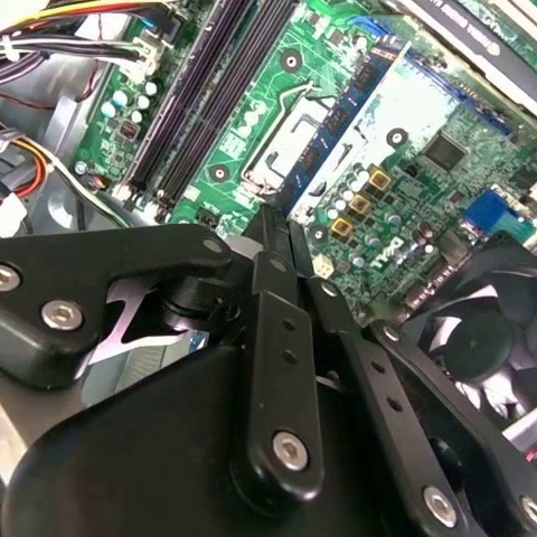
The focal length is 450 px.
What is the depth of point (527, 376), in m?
0.184
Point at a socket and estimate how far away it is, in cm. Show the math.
Position in the image: (288, 122)
Opposite edges: (258, 184), (319, 98)
Size in the image = sqrt((319 - 258)**2 + (184 - 98)**2) = 105 px
True size ~ 6.0 cm
Distance = focal length * true size / size in the image = 450 * 6.0 / 105 = 25.7 cm
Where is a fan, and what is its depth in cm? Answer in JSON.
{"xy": [488, 335], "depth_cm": 20.4}
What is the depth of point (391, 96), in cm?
24.6
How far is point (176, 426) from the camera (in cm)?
6.9
